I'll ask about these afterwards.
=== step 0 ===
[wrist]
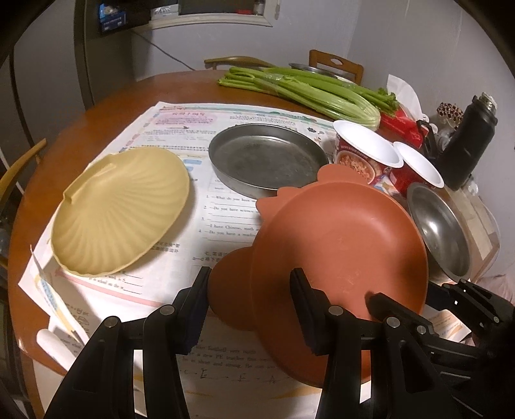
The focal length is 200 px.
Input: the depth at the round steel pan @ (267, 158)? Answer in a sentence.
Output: The round steel pan @ (267, 158) has a depth from the camera of 0.236 metres.
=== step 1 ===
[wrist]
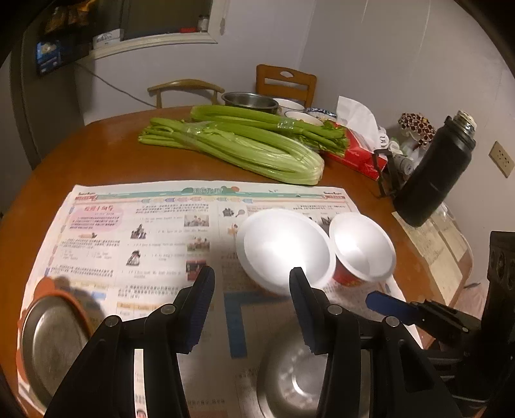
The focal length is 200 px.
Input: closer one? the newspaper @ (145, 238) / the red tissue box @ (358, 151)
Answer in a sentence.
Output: Comparing the newspaper @ (145, 238) with the red tissue box @ (358, 151), the nearer to the camera is the newspaper.
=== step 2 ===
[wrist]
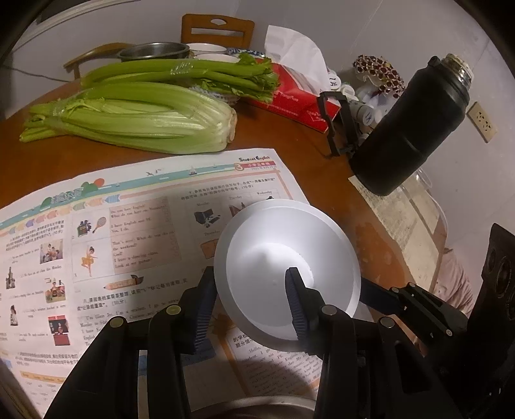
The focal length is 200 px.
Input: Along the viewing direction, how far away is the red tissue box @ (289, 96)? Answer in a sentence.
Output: As far as I can tell, the red tissue box @ (289, 96) is 0.284 metres from the camera.
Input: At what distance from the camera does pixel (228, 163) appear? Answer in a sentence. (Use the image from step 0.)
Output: The camera sees pixel (228, 163) at a depth of 0.221 metres.
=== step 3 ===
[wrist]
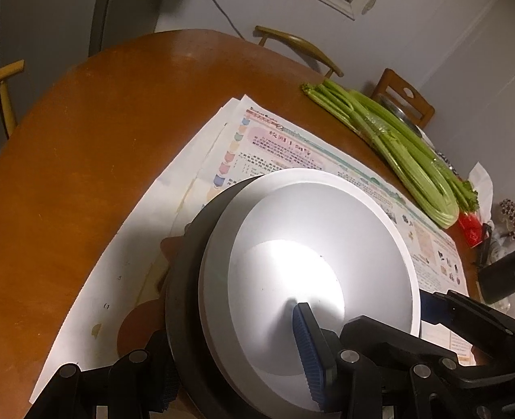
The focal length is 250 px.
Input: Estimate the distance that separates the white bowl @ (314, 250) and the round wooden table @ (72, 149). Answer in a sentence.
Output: The segment joining the white bowl @ (314, 250) and the round wooden table @ (72, 149) has a length of 0.219 metres.
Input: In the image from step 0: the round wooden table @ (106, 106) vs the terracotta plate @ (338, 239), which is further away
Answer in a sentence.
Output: Of the round wooden table @ (106, 106) and the terracotta plate @ (338, 239), the more remote from the camera is the round wooden table.
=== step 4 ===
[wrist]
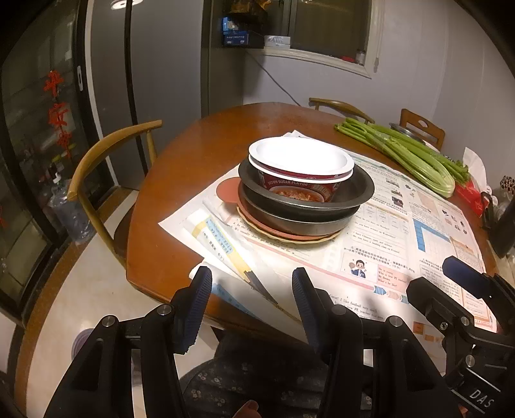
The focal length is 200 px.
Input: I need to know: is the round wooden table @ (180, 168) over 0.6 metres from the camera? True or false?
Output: false
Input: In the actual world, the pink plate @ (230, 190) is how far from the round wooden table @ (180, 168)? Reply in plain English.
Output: Straight-line distance, the pink plate @ (230, 190) to the round wooden table @ (180, 168): 0.143 metres.
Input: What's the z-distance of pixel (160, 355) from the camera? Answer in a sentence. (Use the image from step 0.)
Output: Pixel (160, 355) sits 0.050 metres from the camera.
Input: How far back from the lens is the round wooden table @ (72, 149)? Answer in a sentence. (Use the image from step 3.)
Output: Along the camera's viewing axis, the round wooden table @ (72, 149) is 0.176 metres out.
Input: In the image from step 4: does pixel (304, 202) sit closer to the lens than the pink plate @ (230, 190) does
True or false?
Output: true
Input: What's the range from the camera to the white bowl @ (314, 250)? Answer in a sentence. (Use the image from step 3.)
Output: The range from the camera to the white bowl @ (314, 250) is 0.139 metres.
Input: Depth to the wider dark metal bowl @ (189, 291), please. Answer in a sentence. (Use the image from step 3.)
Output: The camera sees the wider dark metal bowl @ (189, 291) at a depth of 0.084 metres.
